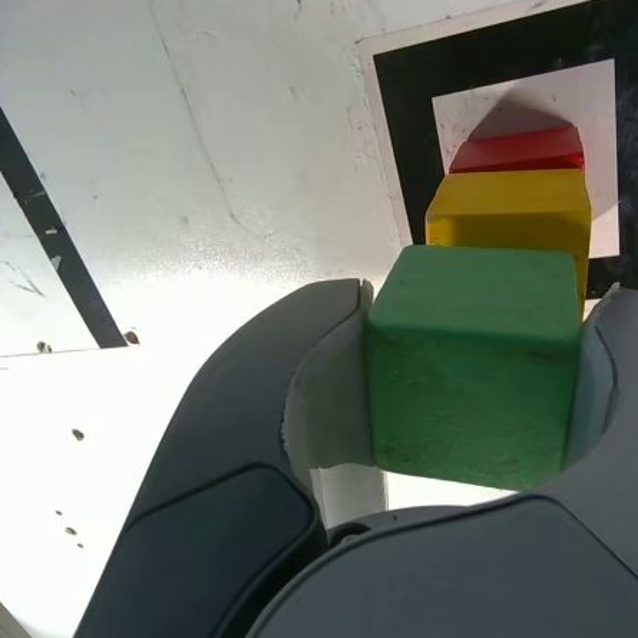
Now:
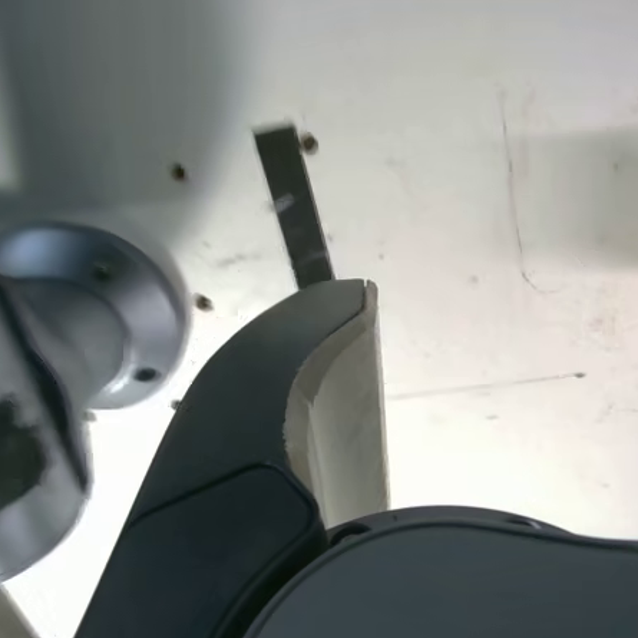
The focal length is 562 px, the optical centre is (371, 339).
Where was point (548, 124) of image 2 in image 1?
[208, 38]
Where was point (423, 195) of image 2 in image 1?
[110, 127]
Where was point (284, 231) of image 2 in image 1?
[0, 168]
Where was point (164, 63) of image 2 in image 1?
out of view
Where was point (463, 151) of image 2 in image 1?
[134, 75]
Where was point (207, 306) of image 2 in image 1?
out of view
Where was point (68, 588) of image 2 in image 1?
out of view
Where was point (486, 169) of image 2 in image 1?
[162, 96]
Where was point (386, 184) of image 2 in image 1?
[73, 115]
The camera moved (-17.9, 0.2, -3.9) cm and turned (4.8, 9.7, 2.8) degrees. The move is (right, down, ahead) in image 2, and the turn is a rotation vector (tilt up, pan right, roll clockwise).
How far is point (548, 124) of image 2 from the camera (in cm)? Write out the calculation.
Same point in image 1: (208, 38)
Lens distortion: small
Corrected for the turn = (208, 38) rotated by (-4.8, -9.7, -2.8) degrees = (94, 89)
Disparity in x = 94 - 548 = -454 px
Pixels from centre = 94 - 371 = -277 px
Depth = (focal length · move right - pixels from centre · move ahead) / disparity = (562 · (-17.9) - (-277) · (-3.9)) / (-454) = (-10059.8 - 1080.3) / (-454) = -11140.1 / (-454) = 24.5 cm
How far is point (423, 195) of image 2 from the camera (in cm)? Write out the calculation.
Same point in image 1: (110, 127)
Lens distortion: small
Corrected for the turn = (110, 127) rotated by (-4.8, -9.7, -2.8) degrees = (-17, 177)
Disparity in x = -17 - 423 = -440 px
Pixels from centre = -17 - 371 = -388 px
Depth = (focal length · move right - pixels from centre · move ahead) / disparity = (562 · (-17.9) - (-388) · (-3.9)) / (-440) = (-10059.8 - 1513.2) / (-440) = -11573 / (-440) = 26.3 cm
